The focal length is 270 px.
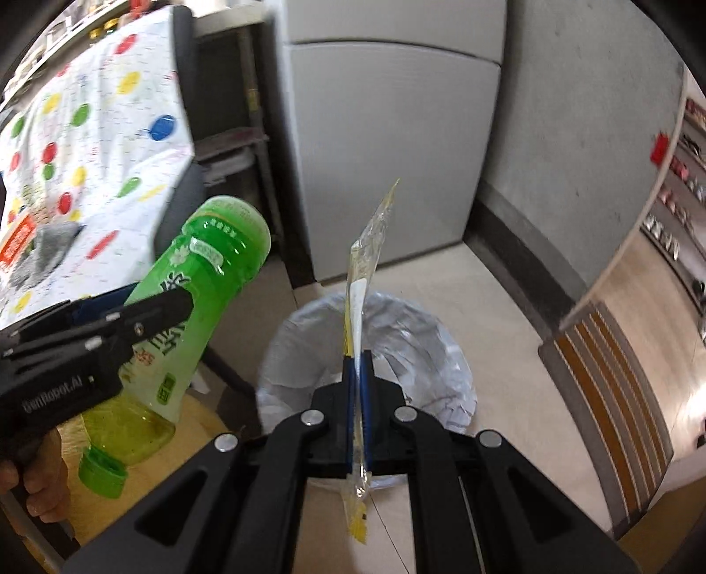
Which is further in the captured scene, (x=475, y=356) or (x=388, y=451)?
(x=475, y=356)

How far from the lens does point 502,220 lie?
2.416 ft

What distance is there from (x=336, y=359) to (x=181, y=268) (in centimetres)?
35.6

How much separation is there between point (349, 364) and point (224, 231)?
0.110 m

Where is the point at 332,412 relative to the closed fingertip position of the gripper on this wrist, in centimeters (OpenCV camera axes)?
(-0.8, 0.1, -4.5)

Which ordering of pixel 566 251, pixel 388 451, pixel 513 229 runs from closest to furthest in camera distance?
pixel 388 451, pixel 566 251, pixel 513 229

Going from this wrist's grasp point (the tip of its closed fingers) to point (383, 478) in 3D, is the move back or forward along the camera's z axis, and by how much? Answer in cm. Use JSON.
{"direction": "forward", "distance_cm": 11.5}

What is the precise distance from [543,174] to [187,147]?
79.2cm

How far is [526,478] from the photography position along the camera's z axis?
1.86 inches

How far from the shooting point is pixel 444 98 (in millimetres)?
441

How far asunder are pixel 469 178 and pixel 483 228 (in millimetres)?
238

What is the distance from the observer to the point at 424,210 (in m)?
0.682

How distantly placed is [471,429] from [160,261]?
2.010 feet

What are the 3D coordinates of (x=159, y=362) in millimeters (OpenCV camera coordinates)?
(-94, 32, 106)

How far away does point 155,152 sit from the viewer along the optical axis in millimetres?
312

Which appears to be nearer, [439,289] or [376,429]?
[376,429]

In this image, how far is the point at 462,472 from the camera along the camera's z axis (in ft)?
0.208

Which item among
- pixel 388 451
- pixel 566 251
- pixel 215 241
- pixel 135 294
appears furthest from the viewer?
pixel 566 251

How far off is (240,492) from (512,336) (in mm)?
754

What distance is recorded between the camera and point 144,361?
0.099 m

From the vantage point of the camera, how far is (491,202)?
75.2cm

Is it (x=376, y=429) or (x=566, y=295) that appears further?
(x=566, y=295)

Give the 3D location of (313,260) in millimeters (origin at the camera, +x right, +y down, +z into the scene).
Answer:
(-99, -95, 681)

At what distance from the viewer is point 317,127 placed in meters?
0.419

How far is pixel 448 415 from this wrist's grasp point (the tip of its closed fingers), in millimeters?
221

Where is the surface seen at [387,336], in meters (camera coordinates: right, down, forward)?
(0.055, 0.061, 0.427)

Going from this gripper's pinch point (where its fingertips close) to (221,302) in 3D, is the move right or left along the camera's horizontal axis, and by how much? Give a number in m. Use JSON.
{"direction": "left", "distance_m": 0.079}
